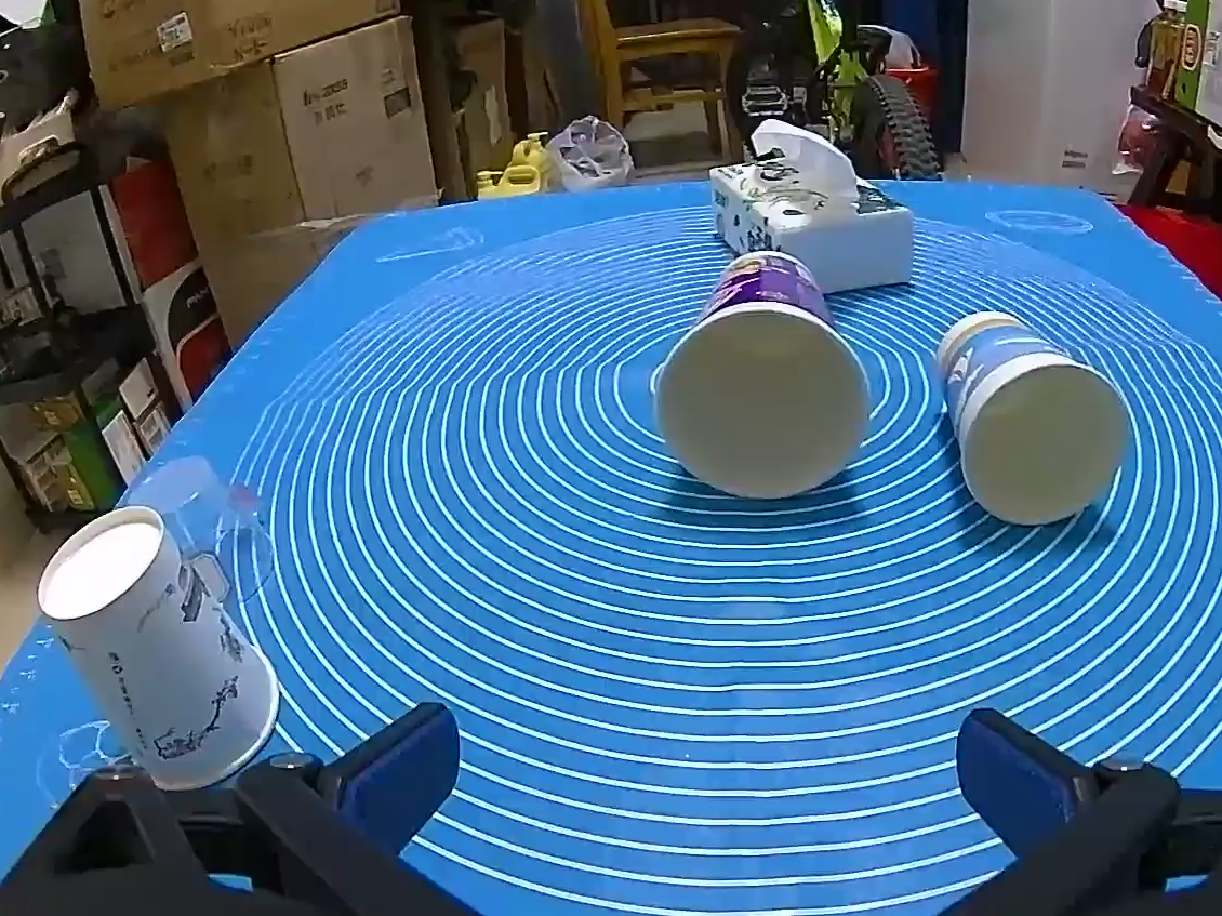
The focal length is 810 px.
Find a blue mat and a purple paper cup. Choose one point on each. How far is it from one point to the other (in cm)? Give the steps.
Blue mat: pixel (601, 680), depth ≈ 25.7 cm
Purple paper cup: pixel (764, 379), depth ≈ 29.2 cm
Gap across the image ≈ 11.7 cm
Depth gap = 29.2 - 25.7 = 3.5 cm
Total distance = √(gap across the image² + depth gap²) = √(11.7² + 3.5²) = 12.2 cm
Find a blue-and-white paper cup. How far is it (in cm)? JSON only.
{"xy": [1026, 417], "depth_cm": 27.7}
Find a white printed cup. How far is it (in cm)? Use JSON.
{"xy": [155, 649], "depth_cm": 19.5}
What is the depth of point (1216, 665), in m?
0.242
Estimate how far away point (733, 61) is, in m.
1.680
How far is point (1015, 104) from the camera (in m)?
1.473
